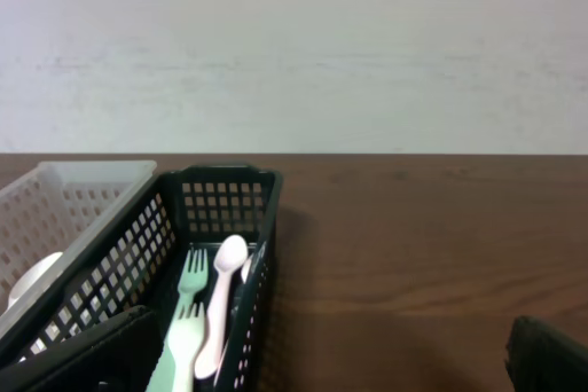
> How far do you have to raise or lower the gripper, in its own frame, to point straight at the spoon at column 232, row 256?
0.120 m down
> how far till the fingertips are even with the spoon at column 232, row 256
~0.229 m
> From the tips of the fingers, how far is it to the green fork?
~0.278 m
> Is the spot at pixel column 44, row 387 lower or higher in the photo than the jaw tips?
lower
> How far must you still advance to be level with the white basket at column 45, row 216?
~0.248 m
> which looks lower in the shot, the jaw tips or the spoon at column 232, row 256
the jaw tips
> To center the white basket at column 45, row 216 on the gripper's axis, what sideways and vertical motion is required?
0.280 m to the left and 0.088 m down
